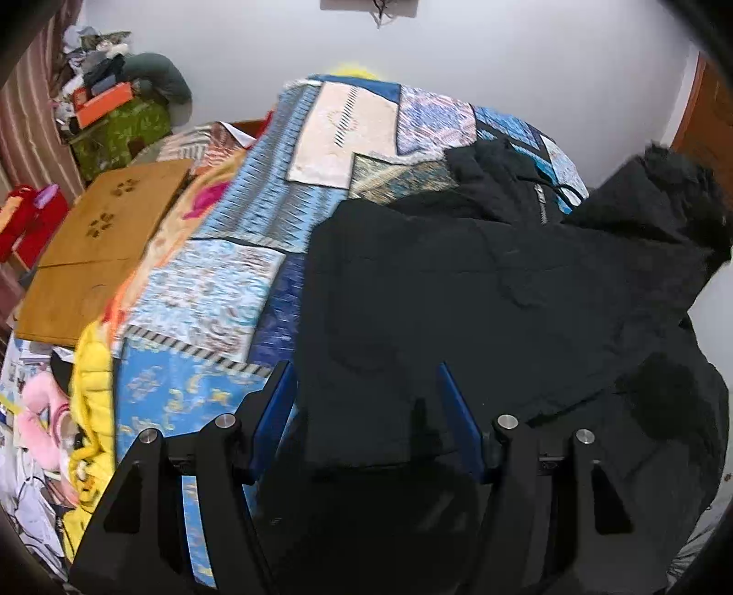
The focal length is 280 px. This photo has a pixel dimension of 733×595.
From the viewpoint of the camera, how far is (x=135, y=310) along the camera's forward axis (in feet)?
0.597

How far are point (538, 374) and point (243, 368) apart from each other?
217mm

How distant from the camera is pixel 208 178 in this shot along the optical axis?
0.416 meters

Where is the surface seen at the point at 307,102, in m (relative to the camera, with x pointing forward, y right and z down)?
(0.416, -0.109, -0.350)

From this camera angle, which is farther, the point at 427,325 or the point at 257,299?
the point at 257,299

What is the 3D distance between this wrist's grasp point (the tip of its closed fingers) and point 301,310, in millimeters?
116

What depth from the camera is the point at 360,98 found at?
46.0cm

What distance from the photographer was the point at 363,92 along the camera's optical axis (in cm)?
47.1

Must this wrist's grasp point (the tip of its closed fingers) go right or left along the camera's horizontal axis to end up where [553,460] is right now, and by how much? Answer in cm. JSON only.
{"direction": "right", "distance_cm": 5.4}

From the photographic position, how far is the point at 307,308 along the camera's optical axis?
0.228 metres

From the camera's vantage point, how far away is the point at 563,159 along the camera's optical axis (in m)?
0.558

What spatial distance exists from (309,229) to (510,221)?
230 mm

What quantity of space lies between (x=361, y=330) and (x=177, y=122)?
1686mm

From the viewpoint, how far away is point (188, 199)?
0.388 m

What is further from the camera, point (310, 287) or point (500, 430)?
point (310, 287)

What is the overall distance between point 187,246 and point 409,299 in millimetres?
243

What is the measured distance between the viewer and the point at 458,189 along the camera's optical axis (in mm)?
282

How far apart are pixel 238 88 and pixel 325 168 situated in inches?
46.66

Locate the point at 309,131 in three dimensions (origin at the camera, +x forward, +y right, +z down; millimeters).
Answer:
(391, -93, -264)

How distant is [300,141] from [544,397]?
44.5cm

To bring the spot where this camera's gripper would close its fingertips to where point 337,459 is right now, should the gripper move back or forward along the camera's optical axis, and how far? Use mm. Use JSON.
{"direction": "forward", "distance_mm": 23}

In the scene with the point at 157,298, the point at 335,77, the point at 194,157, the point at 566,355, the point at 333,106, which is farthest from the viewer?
the point at 194,157

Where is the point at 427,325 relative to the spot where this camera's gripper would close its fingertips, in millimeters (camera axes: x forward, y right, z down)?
(64, 42, -14)

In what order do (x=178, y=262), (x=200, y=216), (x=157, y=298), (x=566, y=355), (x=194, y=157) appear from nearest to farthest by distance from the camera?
1. (x=566, y=355)
2. (x=157, y=298)
3. (x=178, y=262)
4. (x=200, y=216)
5. (x=194, y=157)

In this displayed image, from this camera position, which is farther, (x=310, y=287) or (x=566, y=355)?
(x=310, y=287)

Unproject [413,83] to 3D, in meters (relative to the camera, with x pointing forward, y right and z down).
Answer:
(1.033, 0.215, -0.997)

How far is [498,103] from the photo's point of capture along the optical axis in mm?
1061
